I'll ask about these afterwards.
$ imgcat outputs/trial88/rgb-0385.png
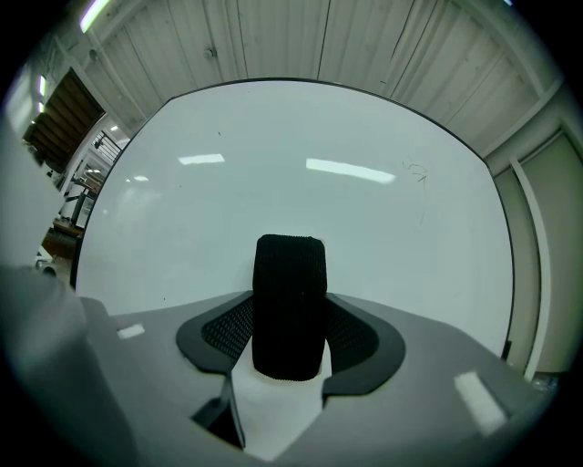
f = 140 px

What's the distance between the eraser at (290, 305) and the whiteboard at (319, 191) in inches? ~4.3 inches
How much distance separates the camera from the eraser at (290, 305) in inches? ~3.4 inches
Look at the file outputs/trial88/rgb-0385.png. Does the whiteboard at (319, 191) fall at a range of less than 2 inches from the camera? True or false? false
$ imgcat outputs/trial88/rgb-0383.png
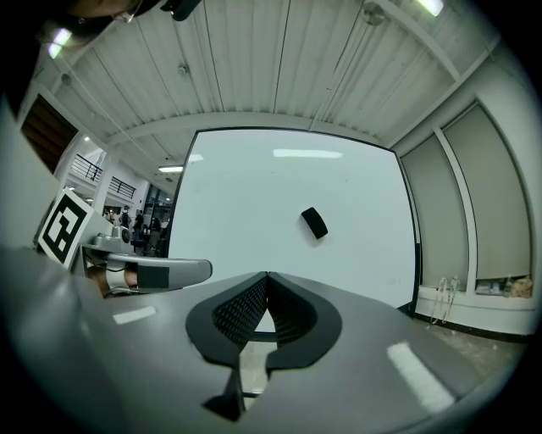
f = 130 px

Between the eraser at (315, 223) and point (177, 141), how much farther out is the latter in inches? ~55.9 inches
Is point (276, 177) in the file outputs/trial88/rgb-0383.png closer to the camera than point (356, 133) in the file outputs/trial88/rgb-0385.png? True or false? false
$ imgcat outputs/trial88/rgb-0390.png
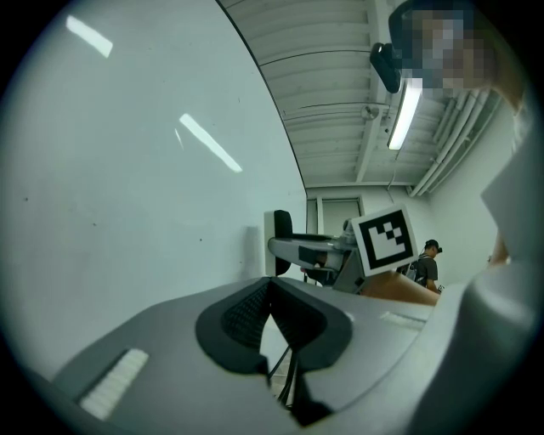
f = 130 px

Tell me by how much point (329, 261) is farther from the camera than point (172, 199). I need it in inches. ~2.1 inches
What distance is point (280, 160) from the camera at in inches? ~14.2 inches
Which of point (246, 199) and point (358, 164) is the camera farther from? point (358, 164)
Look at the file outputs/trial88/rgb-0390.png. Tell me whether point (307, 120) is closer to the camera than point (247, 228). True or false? false
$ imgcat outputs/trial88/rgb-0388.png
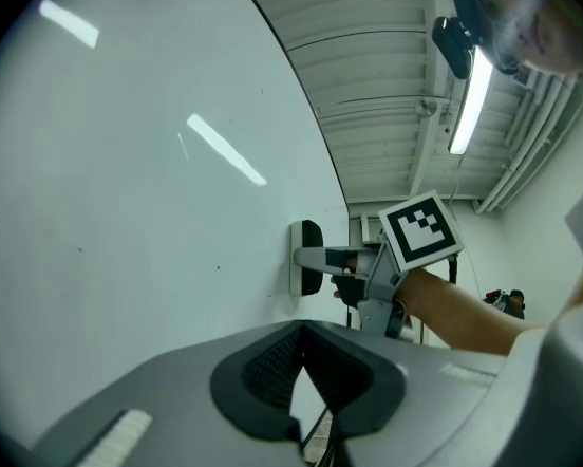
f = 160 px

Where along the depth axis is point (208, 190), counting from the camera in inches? ~4.6 inches
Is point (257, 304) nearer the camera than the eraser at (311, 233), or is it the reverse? point (257, 304)
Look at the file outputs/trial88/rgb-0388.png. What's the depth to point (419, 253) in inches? ~4.5 inches
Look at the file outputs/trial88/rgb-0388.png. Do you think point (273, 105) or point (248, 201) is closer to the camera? point (248, 201)
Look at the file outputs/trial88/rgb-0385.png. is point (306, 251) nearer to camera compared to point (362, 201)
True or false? true
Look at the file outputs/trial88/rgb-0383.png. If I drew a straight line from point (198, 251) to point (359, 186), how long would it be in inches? ~26.6 inches
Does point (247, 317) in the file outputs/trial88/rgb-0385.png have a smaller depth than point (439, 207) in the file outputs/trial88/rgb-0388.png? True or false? true
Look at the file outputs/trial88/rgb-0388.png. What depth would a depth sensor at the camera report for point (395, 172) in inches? ~66.0 inches
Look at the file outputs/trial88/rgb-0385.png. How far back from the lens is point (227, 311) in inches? ~2.4 inches
